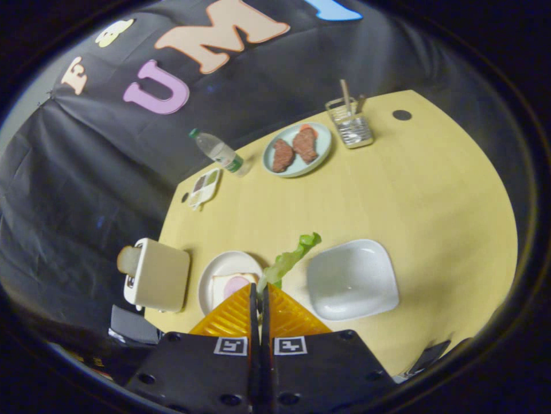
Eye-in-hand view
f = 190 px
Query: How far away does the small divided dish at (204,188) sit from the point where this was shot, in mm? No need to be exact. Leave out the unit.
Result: 684
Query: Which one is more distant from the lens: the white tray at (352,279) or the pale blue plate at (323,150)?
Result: pale blue plate
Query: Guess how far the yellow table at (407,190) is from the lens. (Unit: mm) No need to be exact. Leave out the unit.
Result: 299
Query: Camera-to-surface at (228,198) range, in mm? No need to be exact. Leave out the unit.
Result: 591
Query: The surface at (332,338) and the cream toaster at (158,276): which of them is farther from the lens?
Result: cream toaster at (158,276)
